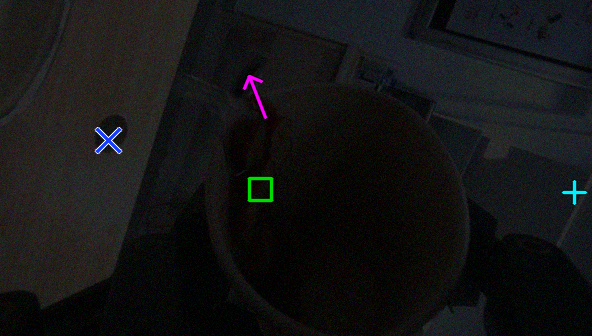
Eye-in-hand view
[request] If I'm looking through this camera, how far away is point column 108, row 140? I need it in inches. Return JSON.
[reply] {"answer_in": 15.0}
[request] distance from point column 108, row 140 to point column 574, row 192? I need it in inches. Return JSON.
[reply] {"answer_in": 98.5}
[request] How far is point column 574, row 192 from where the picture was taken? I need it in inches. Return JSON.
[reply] {"answer_in": 74.4}
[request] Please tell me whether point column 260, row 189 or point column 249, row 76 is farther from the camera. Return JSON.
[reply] {"answer": "point column 249, row 76"}
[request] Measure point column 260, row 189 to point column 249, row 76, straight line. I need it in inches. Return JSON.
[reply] {"answer_in": 82.5}
